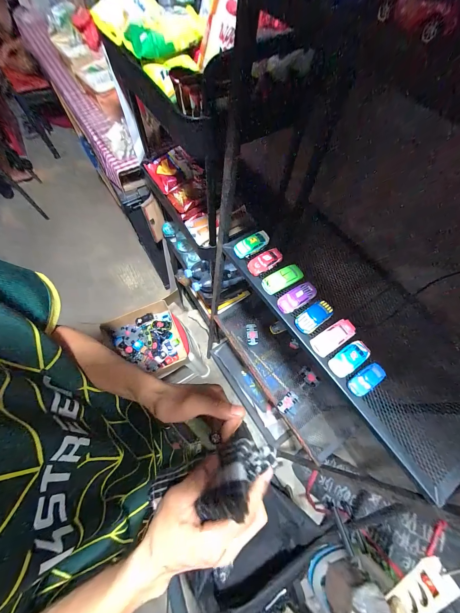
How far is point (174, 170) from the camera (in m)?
0.678
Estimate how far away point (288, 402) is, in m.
0.715
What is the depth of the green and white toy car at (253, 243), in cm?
49.3
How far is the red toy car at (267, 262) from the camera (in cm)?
48.0
